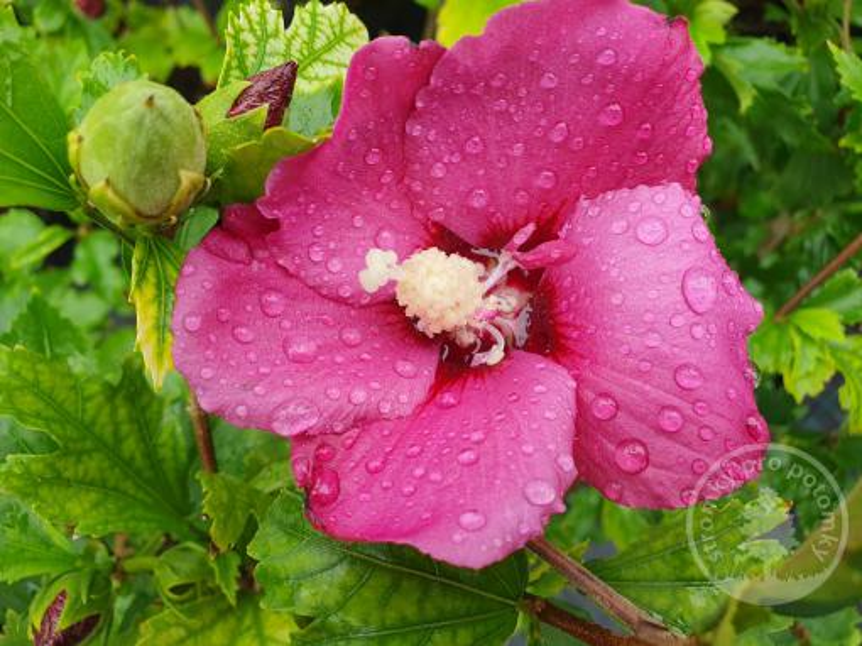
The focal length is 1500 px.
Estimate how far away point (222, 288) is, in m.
0.23
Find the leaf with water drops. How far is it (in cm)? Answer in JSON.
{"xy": [154, 301], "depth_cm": 23.4}
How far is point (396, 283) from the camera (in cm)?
24.1
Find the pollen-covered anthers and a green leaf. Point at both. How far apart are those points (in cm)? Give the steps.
Pollen-covered anthers: pixel (455, 298), depth: about 23.9 cm
Green leaf: pixel (680, 569), depth: about 27.8 cm
Gap in the image plane: about 6.5 cm
Depth gap = 27.8 - 23.9 = 3.9 cm
Total distance = sqrt(gap in the image plane^2 + depth gap^2) = sqrt(6.5^2 + 3.9^2) = 7.6 cm
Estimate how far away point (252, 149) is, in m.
0.22
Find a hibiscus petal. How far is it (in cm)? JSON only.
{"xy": [651, 347], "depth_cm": 22.1}
